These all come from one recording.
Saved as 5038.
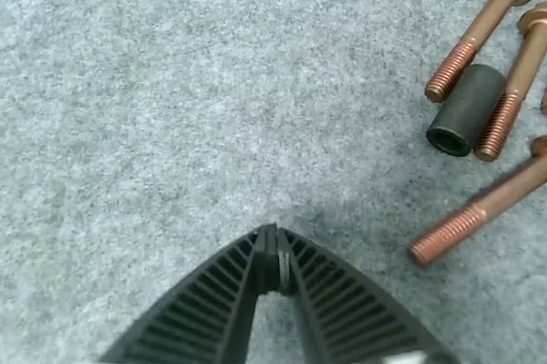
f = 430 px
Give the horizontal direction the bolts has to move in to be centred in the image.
left
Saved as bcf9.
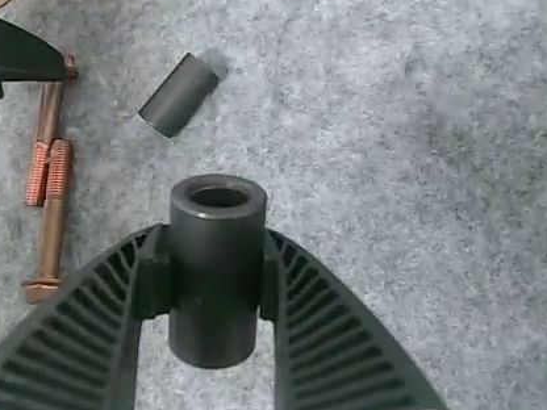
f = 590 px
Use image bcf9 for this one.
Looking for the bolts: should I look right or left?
left
